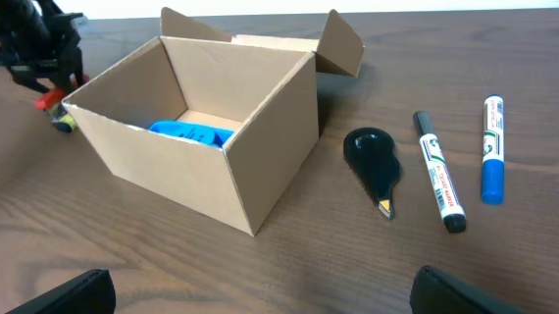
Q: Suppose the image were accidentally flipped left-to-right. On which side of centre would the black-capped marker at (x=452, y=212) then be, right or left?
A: left
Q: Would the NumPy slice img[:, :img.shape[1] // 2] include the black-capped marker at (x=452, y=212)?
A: no
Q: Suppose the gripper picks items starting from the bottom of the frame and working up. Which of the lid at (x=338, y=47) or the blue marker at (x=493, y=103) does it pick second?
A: the lid
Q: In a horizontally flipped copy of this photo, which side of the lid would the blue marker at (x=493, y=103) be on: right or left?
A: left
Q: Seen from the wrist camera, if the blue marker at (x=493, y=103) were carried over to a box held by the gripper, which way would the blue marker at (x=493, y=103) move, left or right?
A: left
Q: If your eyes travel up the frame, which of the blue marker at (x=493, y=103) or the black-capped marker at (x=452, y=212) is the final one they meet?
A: the blue marker
